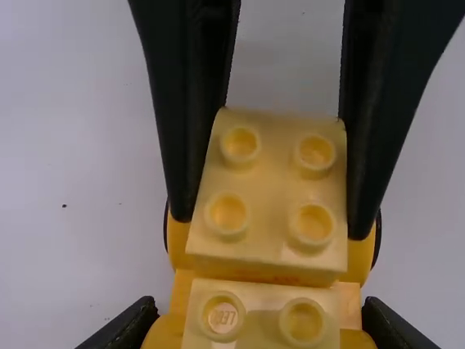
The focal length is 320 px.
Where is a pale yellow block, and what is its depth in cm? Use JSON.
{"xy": [251, 340], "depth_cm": 6.4}
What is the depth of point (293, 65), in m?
0.153
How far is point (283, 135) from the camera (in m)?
0.078
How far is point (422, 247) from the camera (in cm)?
11.2
